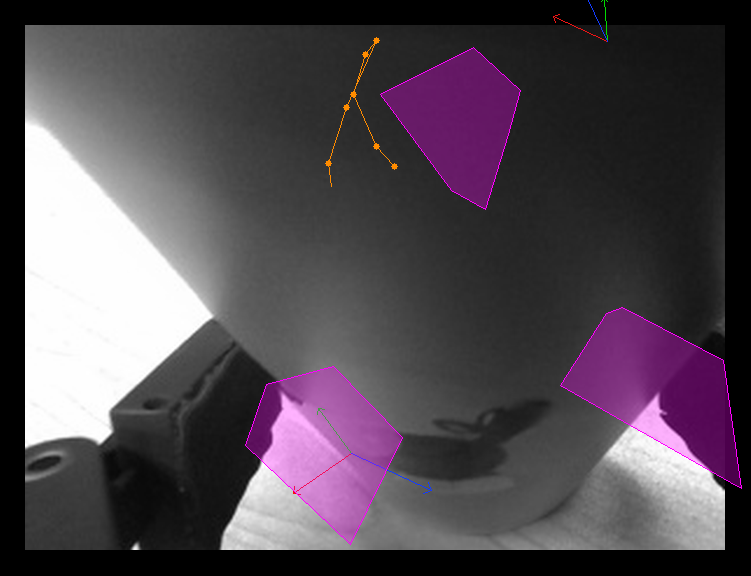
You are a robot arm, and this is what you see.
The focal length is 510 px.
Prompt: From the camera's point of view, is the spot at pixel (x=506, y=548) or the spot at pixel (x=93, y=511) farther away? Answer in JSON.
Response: {"estimate": "spot at pixel (x=506, y=548)"}

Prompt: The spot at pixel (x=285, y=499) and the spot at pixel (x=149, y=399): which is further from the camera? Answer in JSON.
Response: {"estimate": "spot at pixel (x=285, y=499)"}

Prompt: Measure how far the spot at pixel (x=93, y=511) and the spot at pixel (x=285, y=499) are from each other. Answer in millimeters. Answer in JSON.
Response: {"estimate_mm": 72}

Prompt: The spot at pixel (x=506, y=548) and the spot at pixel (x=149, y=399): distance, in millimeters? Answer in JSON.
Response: {"estimate_mm": 78}

